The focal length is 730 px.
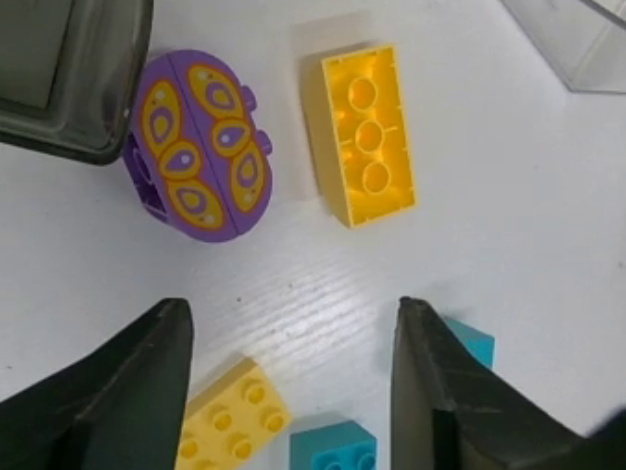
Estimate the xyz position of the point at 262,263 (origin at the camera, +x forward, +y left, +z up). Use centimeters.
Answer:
(28.2, 2.0, -1.1)

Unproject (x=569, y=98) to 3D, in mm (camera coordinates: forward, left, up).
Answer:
(347, -122, 65)

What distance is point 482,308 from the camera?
34.3cm

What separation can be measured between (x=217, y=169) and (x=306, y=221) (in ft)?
0.21

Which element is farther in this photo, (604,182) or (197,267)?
(604,182)

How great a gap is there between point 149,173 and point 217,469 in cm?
12.1

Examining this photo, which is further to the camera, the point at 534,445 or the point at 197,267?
the point at 197,267

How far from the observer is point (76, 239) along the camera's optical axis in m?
0.25

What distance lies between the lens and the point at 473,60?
315 mm

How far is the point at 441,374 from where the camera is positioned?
0.337 feet

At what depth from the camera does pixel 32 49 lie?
0.23 m

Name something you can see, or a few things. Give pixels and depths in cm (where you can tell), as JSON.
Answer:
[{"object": "smaller teal brick", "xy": [467, 343]}, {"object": "long yellow brick", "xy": [223, 435], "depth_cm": 27.6}, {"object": "short yellow brick", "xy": [362, 134], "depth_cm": 27.0}]

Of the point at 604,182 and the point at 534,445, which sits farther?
the point at 604,182

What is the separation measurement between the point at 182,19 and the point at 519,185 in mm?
176

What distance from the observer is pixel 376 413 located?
32.4cm

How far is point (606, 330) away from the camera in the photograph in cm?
39.1

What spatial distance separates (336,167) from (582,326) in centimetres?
18.7

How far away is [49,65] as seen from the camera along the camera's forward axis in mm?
231
